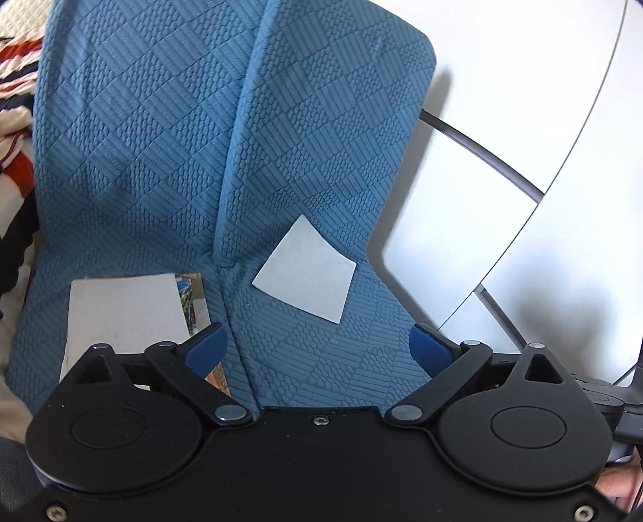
Input: From where this photo was taken, how far away is point (419, 135), in metres?
Output: 0.668
Input: From where this photo was taken, how far away is point (535, 188), in metres?
Output: 0.463
Input: From where this photo was taken, how far away is point (156, 104), in metres?
Output: 0.376
Input: From where this photo was taken, how far away is point (291, 339), in metres?
Output: 0.489
